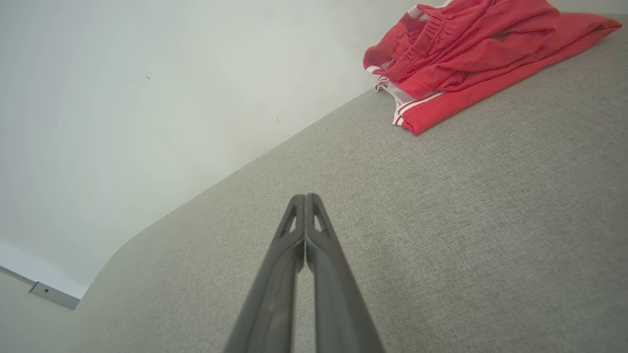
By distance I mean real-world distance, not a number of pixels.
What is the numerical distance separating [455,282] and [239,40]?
0.592 meters

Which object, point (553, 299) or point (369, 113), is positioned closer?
point (553, 299)

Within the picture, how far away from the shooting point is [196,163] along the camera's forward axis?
69.0 cm

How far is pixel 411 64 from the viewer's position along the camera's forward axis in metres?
0.264

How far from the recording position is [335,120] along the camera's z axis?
0.401 meters

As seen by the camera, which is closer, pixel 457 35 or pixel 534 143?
pixel 534 143

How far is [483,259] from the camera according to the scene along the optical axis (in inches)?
5.97

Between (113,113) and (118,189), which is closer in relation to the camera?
(113,113)

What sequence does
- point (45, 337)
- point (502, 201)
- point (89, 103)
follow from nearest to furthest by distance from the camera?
point (502, 201)
point (89, 103)
point (45, 337)

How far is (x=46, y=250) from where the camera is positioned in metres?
0.889

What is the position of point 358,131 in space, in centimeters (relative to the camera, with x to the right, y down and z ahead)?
(6.3, -8.7, 32.2)

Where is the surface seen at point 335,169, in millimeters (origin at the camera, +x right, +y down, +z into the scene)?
(29, -32, 288)

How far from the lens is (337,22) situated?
1.649 feet

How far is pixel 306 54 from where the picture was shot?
53.6cm

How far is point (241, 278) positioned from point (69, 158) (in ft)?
2.529

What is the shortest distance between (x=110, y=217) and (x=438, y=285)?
3.271ft

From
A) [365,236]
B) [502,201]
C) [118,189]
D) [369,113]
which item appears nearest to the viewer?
[502,201]

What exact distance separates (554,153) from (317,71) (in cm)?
49.8

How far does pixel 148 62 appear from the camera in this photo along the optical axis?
1.748ft

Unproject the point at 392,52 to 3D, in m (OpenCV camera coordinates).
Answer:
(0.099, -0.177, 0.290)

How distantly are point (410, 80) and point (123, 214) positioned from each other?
3.039 ft

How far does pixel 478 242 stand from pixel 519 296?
3.8cm

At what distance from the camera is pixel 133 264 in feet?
1.456
